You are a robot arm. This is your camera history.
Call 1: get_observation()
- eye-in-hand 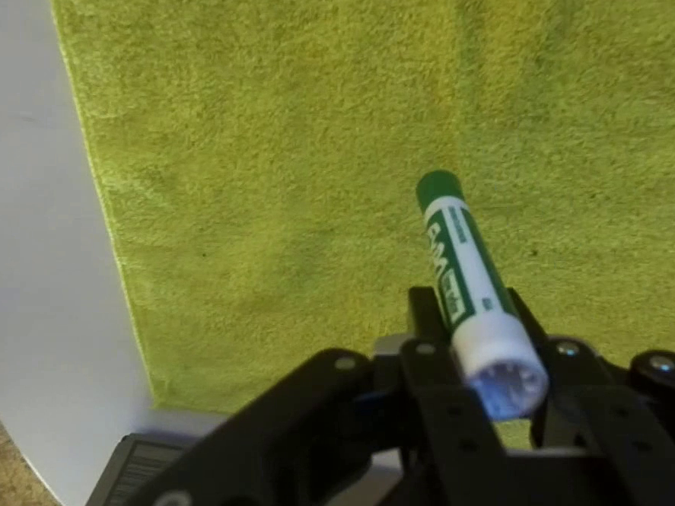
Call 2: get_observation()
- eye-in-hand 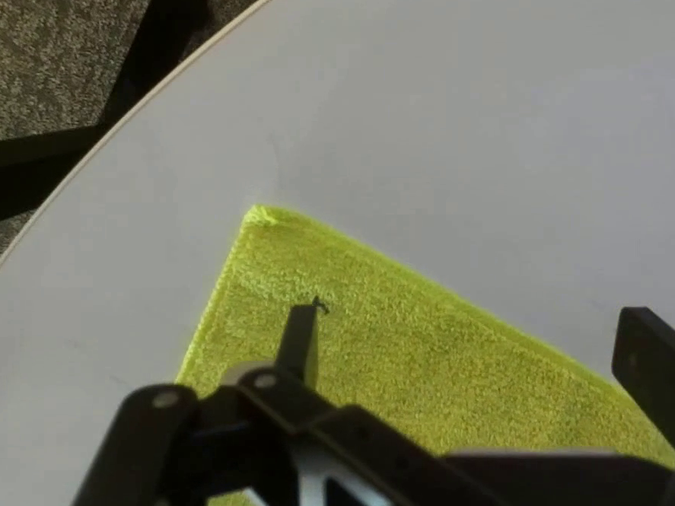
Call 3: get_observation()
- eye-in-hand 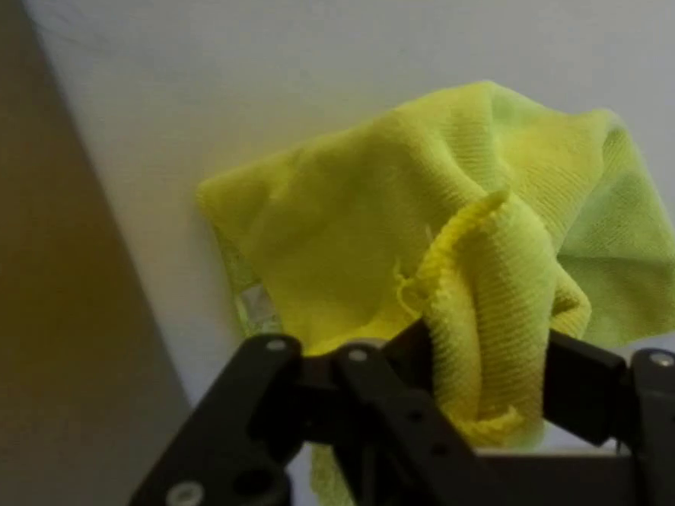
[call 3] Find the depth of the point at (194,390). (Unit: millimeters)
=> 351
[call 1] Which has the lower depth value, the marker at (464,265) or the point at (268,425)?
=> point at (268,425)
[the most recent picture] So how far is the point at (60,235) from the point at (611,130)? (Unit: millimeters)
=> 260
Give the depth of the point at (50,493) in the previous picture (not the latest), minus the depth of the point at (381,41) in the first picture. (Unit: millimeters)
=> 74
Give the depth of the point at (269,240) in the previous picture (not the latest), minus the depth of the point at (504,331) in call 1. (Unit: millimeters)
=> 111
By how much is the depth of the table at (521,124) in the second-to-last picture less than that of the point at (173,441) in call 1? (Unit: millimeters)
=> 197
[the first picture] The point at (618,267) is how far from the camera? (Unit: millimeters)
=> 290
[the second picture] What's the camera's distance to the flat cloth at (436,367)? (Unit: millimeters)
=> 252
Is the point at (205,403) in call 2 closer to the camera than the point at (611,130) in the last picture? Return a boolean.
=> true
